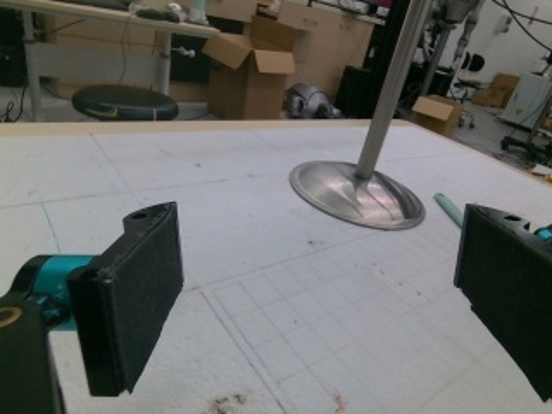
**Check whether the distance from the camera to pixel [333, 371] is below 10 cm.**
No

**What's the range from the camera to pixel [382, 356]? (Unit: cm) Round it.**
~22 cm

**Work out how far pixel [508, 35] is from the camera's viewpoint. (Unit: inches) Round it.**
~153 in

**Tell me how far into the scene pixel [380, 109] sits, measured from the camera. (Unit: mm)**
~360 mm

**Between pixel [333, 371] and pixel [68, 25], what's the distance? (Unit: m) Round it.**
~2.28 m

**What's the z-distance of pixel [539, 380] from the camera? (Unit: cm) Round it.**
~7 cm

